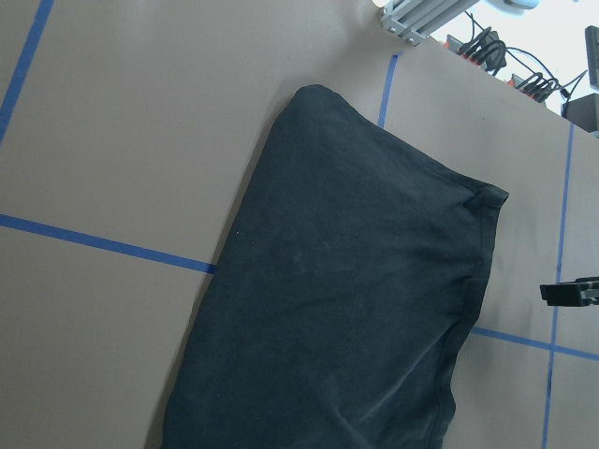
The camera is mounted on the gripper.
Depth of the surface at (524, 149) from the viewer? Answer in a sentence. Its depth is about 72.0 cm.
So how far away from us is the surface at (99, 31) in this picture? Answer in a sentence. The depth is 43.5 cm.
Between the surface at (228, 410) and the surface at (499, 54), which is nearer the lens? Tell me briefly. The surface at (228, 410).
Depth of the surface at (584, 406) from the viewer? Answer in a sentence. The surface at (584, 406) sits about 72.5 cm away.
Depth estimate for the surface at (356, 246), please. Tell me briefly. Estimated at 53.7 cm.
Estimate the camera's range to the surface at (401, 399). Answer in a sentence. I'd say 55.1 cm.
